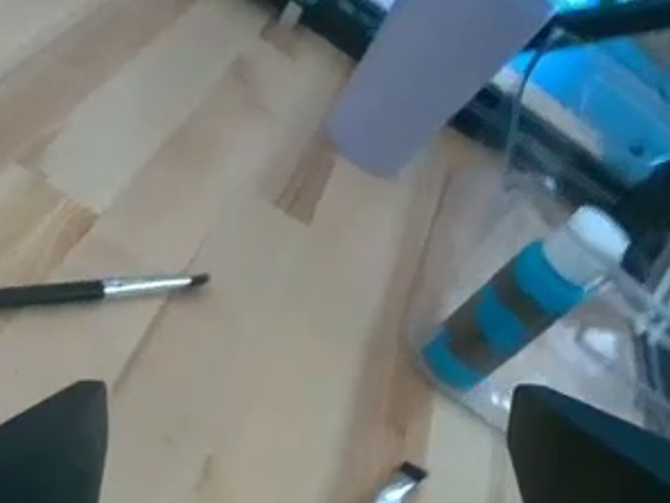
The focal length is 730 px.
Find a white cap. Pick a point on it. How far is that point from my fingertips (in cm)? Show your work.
Where the fingertips would meet: at (311, 412), depth ~ 11.0 cm
White cap: at (587, 244), depth ~ 29.6 cm
Ahead = object depth - fingertip depth = 29.6 - 11.0 = 18.6 cm
Right of the fingertips ~ 13.0 cm
Down from the fingertips ~ -3.5 cm
Distance = sqrt(ahead**2 + right**2 + down**2) = sqrt(18.6**2 + 13.0**2 + (-3.5)**2) = 23.0 cm
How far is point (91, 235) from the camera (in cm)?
31.4
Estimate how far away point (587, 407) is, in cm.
9.5
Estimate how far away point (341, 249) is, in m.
0.394
